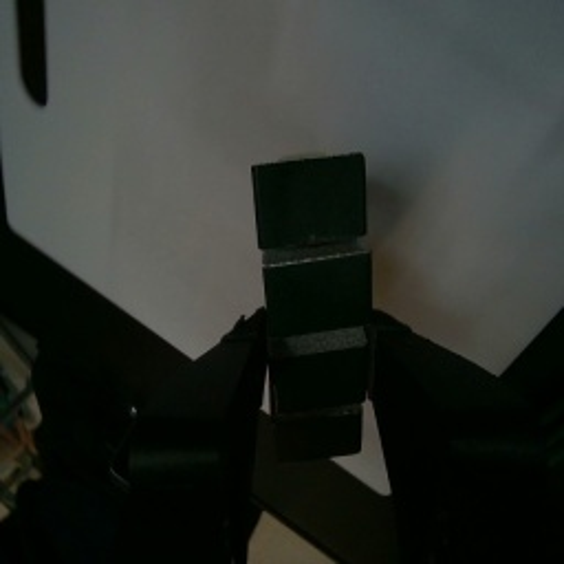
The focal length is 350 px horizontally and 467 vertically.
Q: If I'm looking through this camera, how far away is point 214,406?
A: 3.1 inches
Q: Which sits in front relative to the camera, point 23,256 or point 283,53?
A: point 283,53
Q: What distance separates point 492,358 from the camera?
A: 8.3 inches
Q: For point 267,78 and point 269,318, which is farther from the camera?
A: point 267,78
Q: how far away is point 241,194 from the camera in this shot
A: 8.7 inches
